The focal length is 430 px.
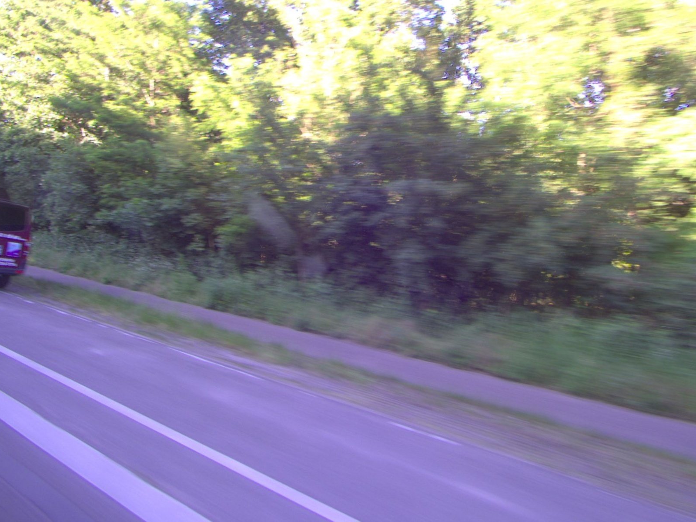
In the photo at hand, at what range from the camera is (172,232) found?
47.7ft

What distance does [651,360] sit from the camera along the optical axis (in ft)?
23.6

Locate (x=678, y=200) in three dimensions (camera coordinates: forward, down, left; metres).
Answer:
(7.88, -1.10, -6.24)

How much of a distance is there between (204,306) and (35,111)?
18.3 m

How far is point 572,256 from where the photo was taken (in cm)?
945

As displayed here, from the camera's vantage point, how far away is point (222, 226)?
14.8 m

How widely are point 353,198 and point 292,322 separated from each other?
10.8ft

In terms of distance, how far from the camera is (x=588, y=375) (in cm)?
714

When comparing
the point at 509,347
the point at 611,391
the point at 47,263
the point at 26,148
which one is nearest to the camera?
the point at 611,391

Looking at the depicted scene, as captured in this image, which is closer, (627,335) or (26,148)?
(627,335)

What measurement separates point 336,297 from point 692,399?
285 inches

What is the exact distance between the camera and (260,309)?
11230mm

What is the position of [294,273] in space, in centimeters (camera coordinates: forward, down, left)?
(1403, 40, 173)

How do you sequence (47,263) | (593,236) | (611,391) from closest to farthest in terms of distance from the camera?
(611,391)
(593,236)
(47,263)

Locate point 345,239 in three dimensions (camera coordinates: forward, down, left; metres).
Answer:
(12.53, -0.59, 0.08)

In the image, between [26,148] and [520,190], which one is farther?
[26,148]

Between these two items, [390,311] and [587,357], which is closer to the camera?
[587,357]

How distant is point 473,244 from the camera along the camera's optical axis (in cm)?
922

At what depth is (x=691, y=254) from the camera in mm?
8770

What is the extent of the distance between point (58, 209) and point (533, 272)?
2187 centimetres

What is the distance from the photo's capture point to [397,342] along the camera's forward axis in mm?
9124

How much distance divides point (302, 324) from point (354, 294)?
85.6 inches

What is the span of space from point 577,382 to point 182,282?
11112 millimetres
